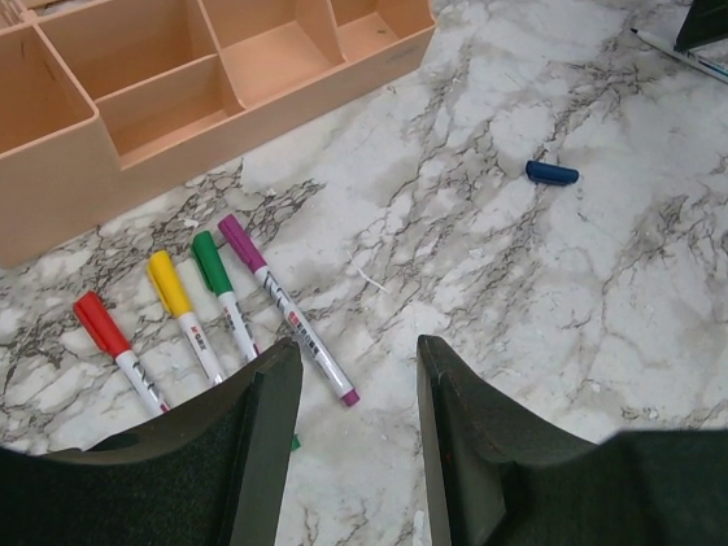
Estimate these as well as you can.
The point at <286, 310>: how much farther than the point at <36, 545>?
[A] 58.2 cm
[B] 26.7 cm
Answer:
[B] 26.7 cm
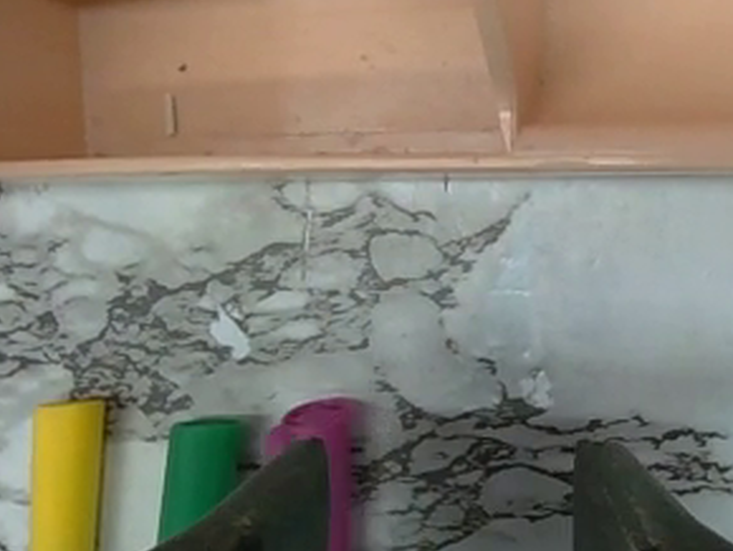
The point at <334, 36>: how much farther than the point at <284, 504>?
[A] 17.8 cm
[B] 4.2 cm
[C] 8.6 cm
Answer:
[B] 4.2 cm
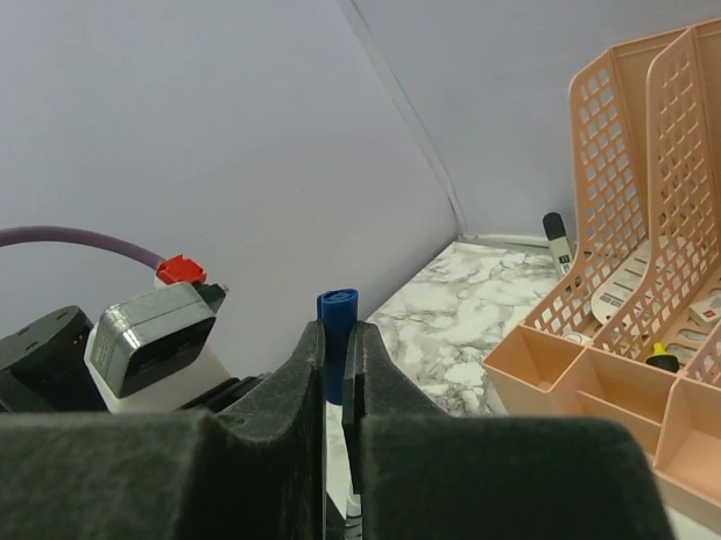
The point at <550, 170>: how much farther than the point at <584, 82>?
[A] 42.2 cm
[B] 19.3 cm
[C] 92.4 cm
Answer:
[B] 19.3 cm
